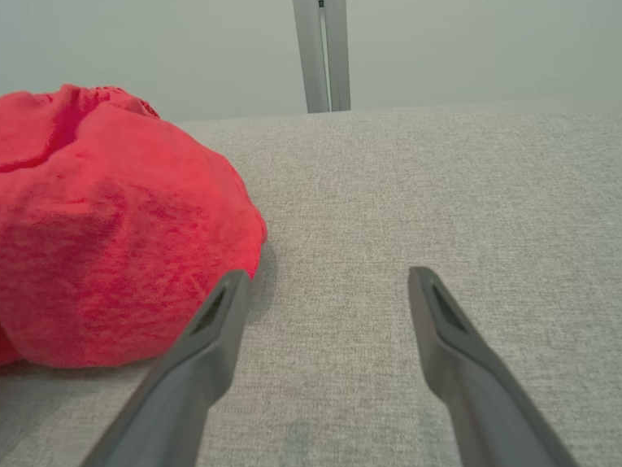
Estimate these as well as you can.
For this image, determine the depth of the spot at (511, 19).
57.3 cm

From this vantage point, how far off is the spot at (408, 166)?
27.3 cm

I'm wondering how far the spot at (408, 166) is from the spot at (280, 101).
46.4 cm

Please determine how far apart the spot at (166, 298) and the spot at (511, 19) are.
63.1 cm

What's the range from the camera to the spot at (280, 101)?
68.5 cm

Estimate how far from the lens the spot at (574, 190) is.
23.5 cm

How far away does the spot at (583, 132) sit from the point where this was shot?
29.4 cm

